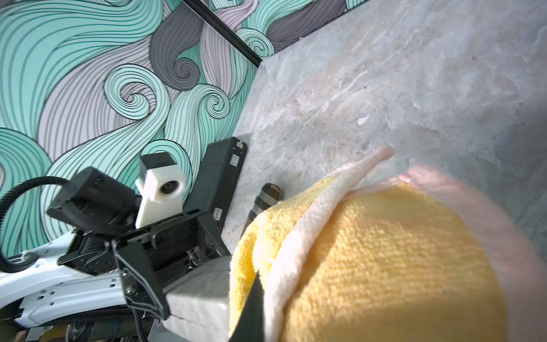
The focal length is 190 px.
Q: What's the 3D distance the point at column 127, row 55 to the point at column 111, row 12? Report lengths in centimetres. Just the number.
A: 10.7
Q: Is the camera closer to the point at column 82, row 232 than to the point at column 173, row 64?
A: Yes.
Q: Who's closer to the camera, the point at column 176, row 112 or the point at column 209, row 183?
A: point at column 209, row 183
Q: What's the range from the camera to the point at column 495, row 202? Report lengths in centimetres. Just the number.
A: 20.5
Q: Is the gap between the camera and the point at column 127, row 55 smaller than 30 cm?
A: No.
